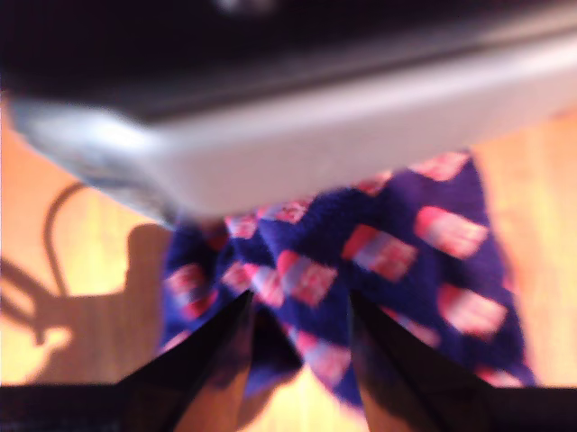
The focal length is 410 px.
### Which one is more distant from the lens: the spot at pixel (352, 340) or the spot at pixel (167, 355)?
The spot at pixel (352, 340)

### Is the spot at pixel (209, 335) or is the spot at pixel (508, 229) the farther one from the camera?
The spot at pixel (508, 229)

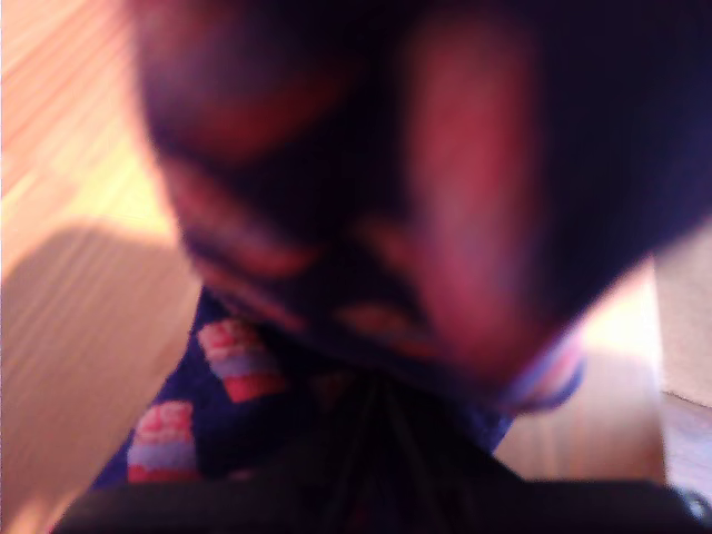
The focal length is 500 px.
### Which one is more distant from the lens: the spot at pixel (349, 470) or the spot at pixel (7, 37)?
The spot at pixel (7, 37)

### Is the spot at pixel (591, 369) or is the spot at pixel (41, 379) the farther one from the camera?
The spot at pixel (591, 369)

